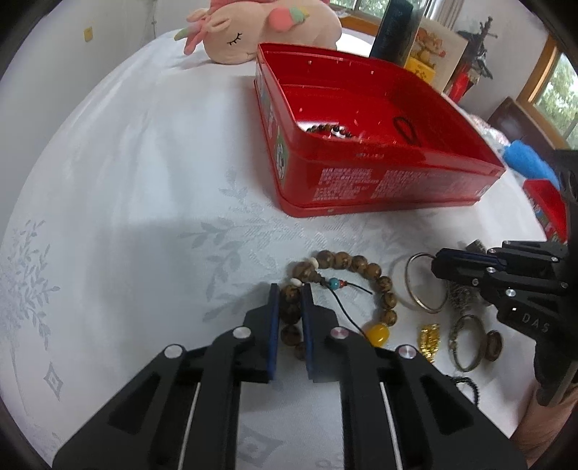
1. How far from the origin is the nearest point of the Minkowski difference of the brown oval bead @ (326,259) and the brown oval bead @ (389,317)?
4.4 cm
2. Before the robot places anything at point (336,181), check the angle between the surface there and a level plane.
90 deg
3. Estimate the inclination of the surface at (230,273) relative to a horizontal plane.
0 deg
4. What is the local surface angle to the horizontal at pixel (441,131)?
84 deg
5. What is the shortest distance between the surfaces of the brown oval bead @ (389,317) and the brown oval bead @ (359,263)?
2.9 cm
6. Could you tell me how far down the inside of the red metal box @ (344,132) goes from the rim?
6.6 cm
